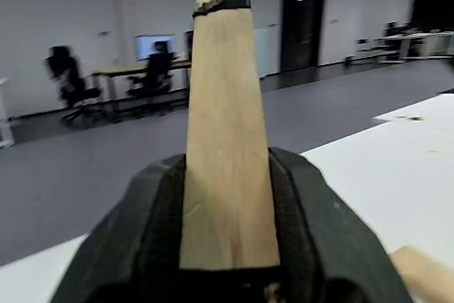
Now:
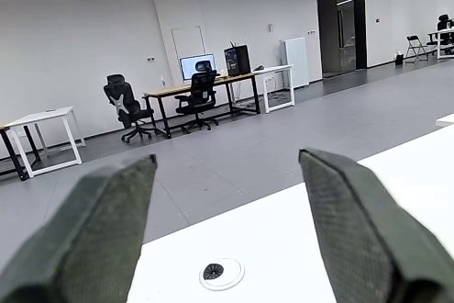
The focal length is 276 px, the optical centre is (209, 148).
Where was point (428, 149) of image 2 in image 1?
[365, 142]
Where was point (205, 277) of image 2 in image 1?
hidden
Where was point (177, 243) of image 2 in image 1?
hidden
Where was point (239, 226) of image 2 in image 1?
hidden
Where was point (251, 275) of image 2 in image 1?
hidden
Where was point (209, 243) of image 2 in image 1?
hidden
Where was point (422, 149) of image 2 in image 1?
[359, 142]
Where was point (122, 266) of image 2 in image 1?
on the gripper
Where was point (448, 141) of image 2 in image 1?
[381, 137]
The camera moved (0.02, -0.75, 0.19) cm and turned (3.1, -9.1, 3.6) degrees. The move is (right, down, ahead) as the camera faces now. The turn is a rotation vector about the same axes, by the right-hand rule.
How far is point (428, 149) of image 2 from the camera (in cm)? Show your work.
In image 1: (365, 142)
Lens distortion: small
Without the rotation = (365, 142) rotated by (-3.1, 9.1, -3.6) degrees = (429, 145)
Parallax in y = 145 − 149 = -4 px, too small to triangulate
Depth by eye ≈ 60.8 cm
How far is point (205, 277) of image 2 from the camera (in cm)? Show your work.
In image 1: hidden, so can't triangulate
Depth by eye ≈ 36.3 cm
